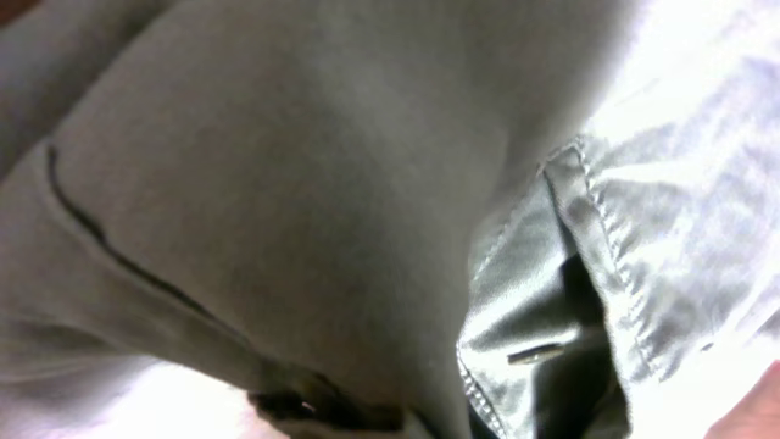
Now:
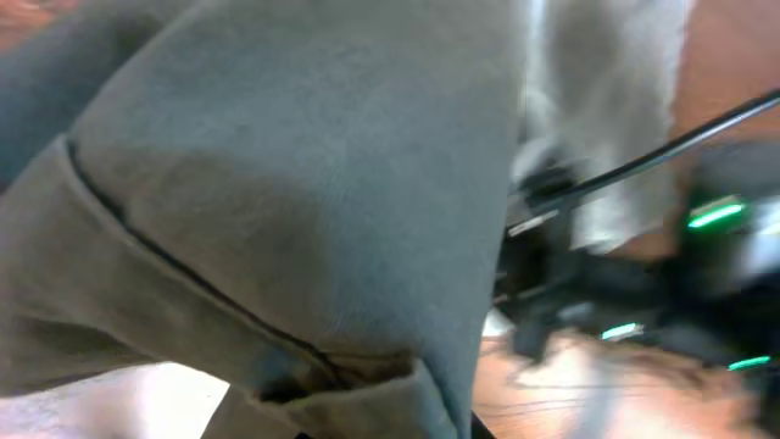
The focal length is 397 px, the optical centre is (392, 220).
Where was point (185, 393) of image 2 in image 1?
out of view
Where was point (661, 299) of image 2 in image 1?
out of view
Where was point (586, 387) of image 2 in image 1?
out of view
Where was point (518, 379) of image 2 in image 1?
out of view
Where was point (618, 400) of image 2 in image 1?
out of view
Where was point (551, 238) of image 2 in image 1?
out of view
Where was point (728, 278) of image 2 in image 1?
out of view
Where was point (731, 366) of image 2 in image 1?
out of view
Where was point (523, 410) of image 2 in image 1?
out of view
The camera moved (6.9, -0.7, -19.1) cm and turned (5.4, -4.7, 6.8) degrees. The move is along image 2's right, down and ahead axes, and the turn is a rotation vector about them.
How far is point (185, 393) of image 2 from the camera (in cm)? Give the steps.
In image 1: out of view, so can't triangulate
Depth ≈ 27.0 cm
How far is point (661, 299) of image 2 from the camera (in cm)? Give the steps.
In image 1: out of view, so can't triangulate
Depth ≈ 21.5 cm
